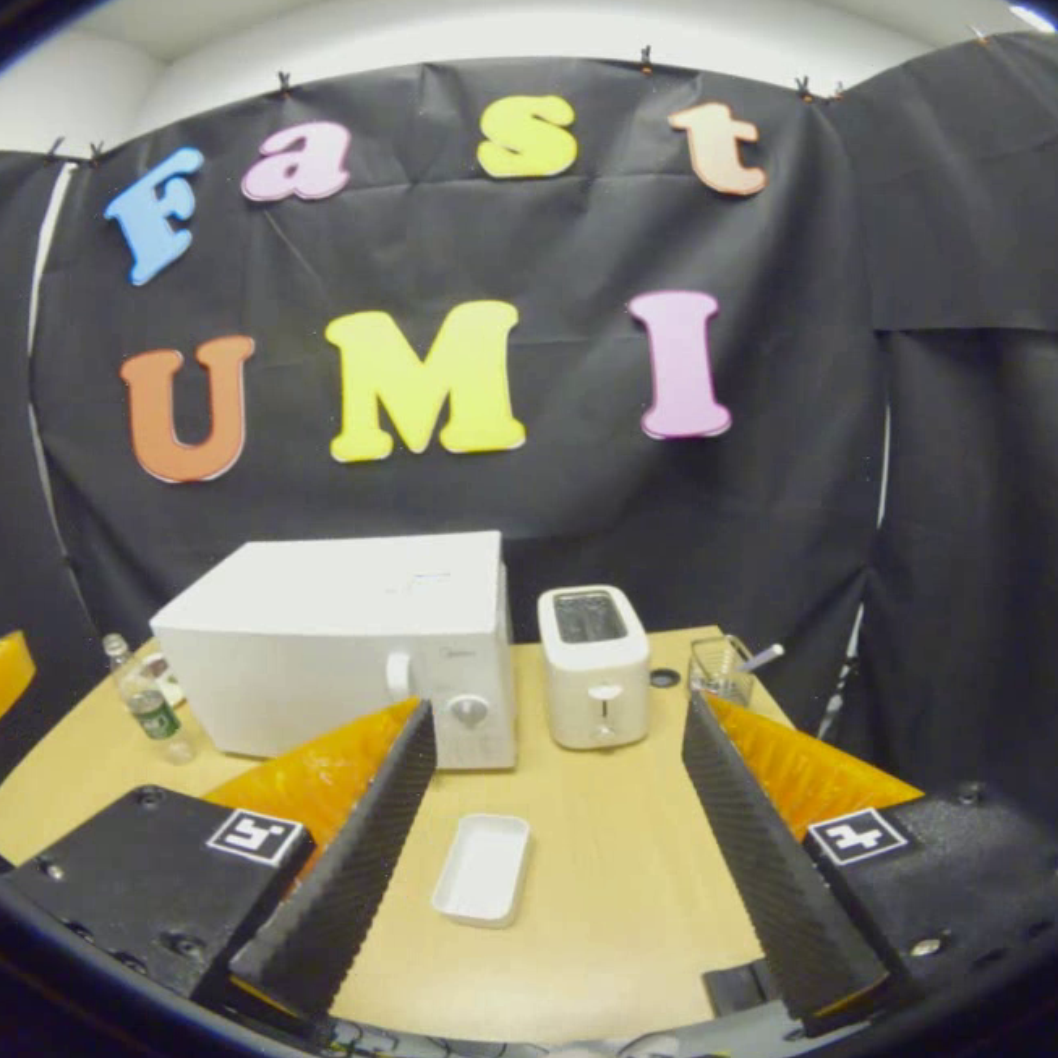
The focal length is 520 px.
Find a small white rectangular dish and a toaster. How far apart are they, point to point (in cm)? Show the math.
Small white rectangular dish: at (482, 867), depth ≈ 38.3 cm
Toaster: at (593, 665), depth ≈ 54.1 cm
Difference in the image plane ≈ 22.9 cm
Depth difference = 54.1 - 38.3 = 15.8 cm
Distance = √(difference in the image plane² + depth difference²) = √(22.9² + 15.8²) = 27.8 cm
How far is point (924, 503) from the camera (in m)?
0.789
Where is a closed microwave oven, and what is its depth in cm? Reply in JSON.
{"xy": [334, 640], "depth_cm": 46.2}
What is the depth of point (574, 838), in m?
0.430
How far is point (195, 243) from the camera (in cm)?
73.5
